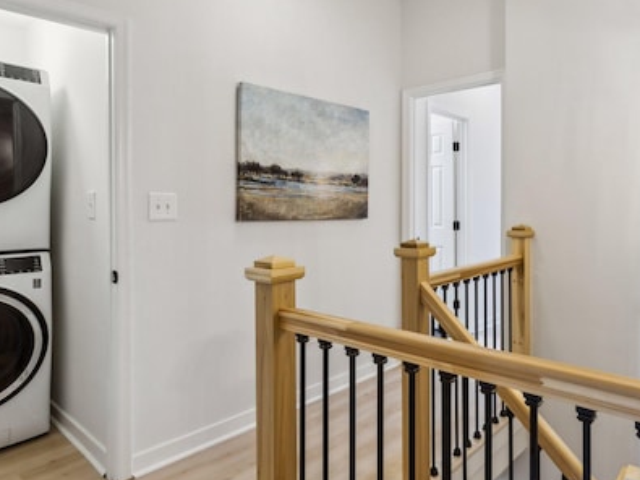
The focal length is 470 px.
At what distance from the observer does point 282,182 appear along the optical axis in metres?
2.68

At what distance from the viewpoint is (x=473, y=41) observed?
114 inches

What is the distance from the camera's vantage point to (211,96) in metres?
2.39

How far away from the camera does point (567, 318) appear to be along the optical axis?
95.6 inches

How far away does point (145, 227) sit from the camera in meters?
2.22

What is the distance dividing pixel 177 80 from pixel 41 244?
1.15m

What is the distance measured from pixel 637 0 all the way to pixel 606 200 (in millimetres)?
1014

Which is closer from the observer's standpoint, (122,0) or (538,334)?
(122,0)

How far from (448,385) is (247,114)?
5.95ft

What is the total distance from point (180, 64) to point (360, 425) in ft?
6.59

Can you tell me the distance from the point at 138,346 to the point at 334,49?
6.52 feet

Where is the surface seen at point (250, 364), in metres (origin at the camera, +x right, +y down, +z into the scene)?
(-0.35, 0.65, 2.65)

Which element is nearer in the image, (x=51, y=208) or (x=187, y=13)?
(x=187, y=13)

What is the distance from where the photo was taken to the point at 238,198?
8.26 feet

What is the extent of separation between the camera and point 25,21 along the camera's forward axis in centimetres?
307

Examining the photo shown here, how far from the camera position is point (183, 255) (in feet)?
7.74

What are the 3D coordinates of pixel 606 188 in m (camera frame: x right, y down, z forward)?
(1.50, -0.26, 2.23)

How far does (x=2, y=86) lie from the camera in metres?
2.51

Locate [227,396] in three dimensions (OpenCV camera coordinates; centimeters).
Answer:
(-44, 79, 256)

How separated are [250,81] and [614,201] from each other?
79.3 inches
